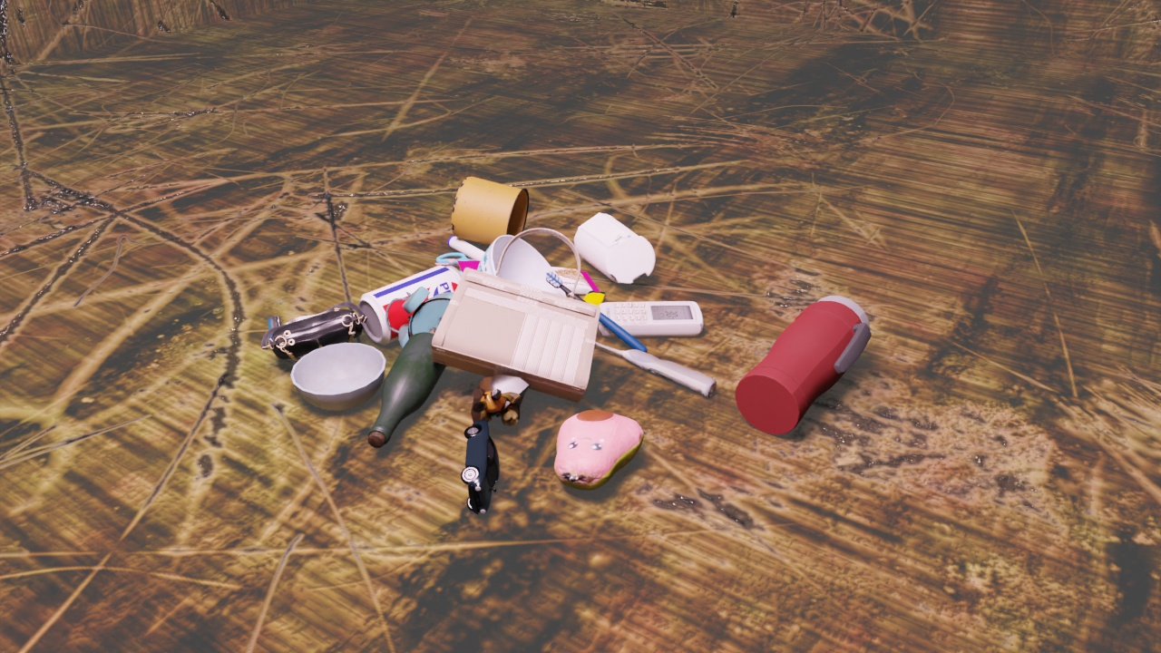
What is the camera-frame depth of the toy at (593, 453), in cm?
84.9
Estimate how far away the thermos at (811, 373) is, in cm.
95.0
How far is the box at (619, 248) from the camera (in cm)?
120.5
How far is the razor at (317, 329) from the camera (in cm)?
109.0
